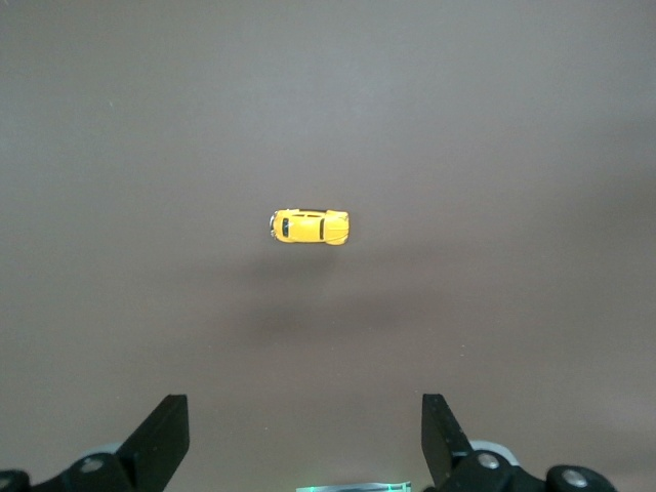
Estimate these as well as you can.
The estimated depth of the yellow beetle car seen at <310, 227> from the camera is 539 mm.
In this image, the depth of the spot at <208, 248> is roughly 580 mm.
The scene depth at the spot at <136, 369> is 620 mm.
The range from the camera to the spot at <90, 331> is 606 mm.
The depth of the spot at <320, 395> is 631 mm.
The z-distance from the camera to the spot at <58, 132> is 543 mm.
Seen from the camera, the spot at <179, 64> lies at a depth of 525 mm.
The spot at <208, 248> and the yellow beetle car seen at <310, 227> are 158 mm apart.
